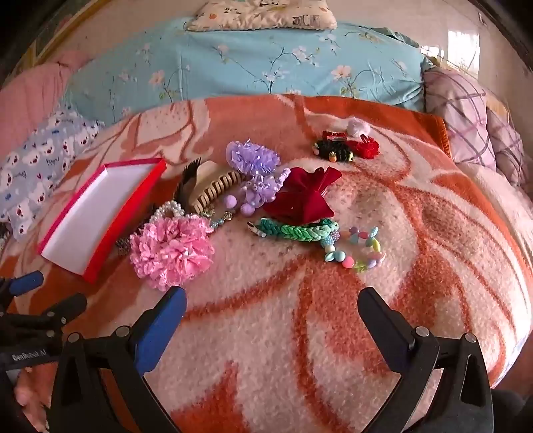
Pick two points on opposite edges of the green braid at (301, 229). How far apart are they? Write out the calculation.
Real span ≈ 7.7 cm
Endpoints: (258, 229), (335, 229)
Apparent span = 335 − 258 = 77 px
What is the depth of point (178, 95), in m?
0.503
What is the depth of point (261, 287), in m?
0.169
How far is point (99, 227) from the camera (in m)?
0.270
